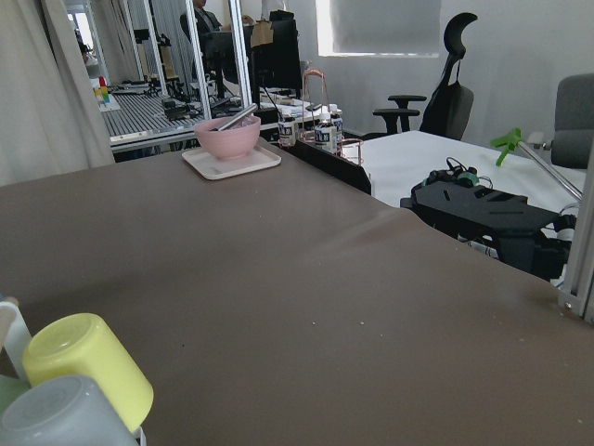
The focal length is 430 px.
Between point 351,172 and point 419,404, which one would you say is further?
point 351,172

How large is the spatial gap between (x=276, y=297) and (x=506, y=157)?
106.4 cm

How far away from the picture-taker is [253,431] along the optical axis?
0.406 meters

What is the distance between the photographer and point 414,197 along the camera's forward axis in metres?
0.834

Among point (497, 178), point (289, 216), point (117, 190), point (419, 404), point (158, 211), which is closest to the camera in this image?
point (419, 404)

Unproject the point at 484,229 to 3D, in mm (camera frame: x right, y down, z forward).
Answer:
(302, 12, 693)

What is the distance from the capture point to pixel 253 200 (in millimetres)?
952

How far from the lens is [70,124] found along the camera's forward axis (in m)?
1.715

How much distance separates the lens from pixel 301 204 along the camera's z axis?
898 mm

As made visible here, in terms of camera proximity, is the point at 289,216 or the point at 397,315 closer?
the point at 397,315

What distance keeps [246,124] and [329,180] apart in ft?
1.367

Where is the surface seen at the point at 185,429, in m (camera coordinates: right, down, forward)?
(-0.109, 0.201, 0.414)

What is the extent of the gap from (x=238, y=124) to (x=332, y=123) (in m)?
0.297

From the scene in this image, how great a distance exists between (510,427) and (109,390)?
13.35 inches

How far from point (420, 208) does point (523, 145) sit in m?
0.598

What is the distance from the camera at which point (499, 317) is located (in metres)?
0.519

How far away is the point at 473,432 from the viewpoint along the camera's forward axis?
0.382 m

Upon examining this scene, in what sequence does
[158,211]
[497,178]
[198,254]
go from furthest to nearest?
1. [497,178]
2. [158,211]
3. [198,254]

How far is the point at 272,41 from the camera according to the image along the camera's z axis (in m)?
2.155

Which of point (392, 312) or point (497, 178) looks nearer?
point (392, 312)

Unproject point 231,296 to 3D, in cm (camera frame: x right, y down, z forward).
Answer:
(-9.5, 10.8, 61.4)

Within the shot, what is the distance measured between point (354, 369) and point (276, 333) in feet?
0.370

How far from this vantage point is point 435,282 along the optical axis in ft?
1.958
